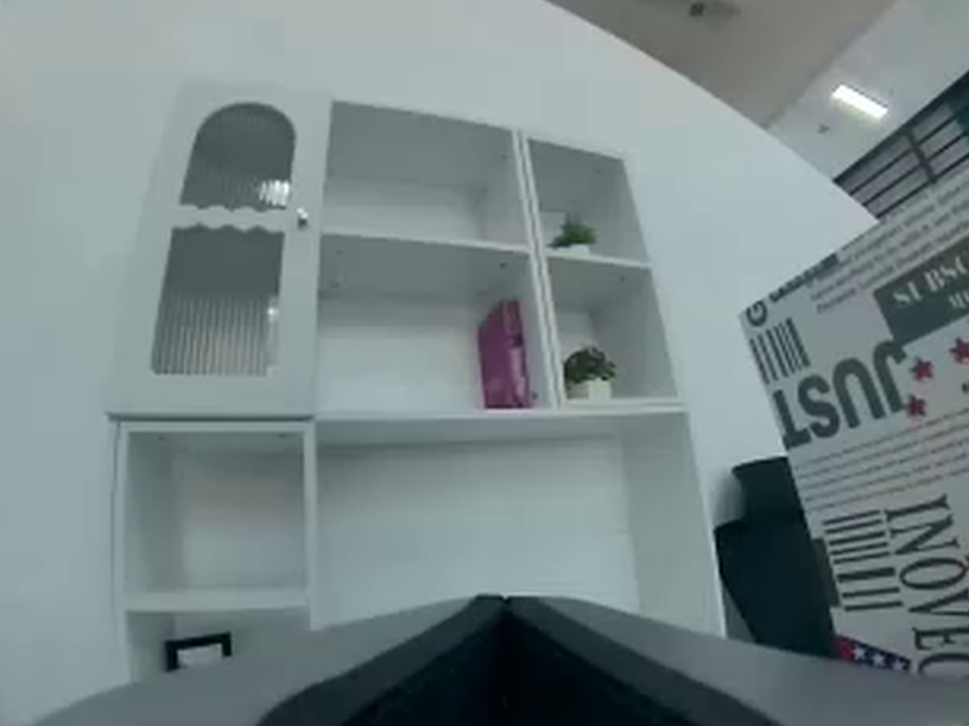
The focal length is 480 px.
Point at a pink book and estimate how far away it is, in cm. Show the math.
Pixel: (505, 375)
Endpoints: (498, 306), (507, 407)
Size in the image = √((507 - 498)² + (407 - 306)²) = 101 px
Actual size ≈ 20.3 cm
Distance from the camera = focal length · actual size / size in the image = 480 · 20.3 / 101 = 96.5 cm
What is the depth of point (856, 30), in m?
3.496
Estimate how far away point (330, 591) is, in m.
0.832
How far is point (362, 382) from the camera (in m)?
0.960
